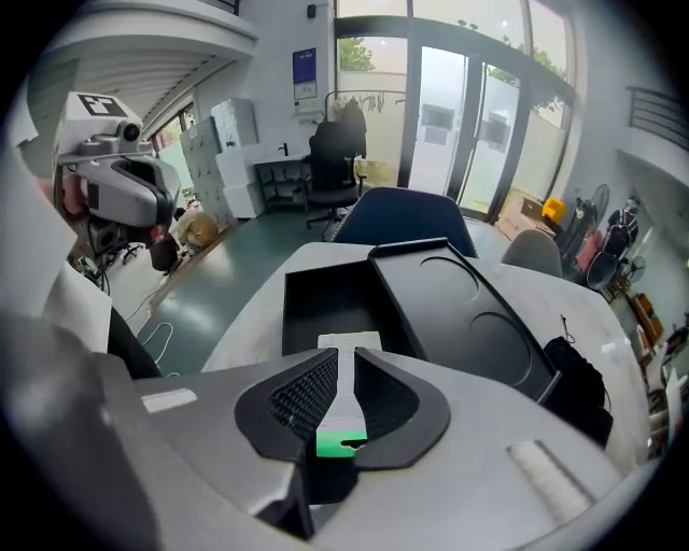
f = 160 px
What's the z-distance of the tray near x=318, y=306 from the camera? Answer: Approx. 0.23 m
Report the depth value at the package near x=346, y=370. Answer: Approx. 0.16 m
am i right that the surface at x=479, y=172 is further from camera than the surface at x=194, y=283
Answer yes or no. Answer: Yes
